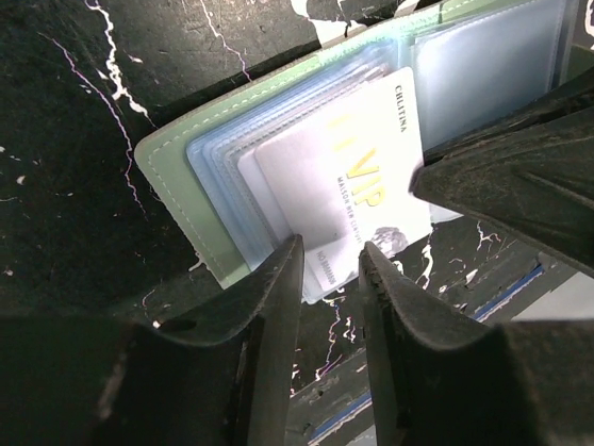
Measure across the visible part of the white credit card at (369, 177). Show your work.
True span ≈ 5.5 cm
Opposite edges: (284, 218), (422, 152)
Span in the image = √((422 - 284)² + (218 - 152)²) = 153 px
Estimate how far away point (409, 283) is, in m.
0.10
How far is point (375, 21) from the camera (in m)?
0.13
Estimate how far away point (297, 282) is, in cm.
13.2
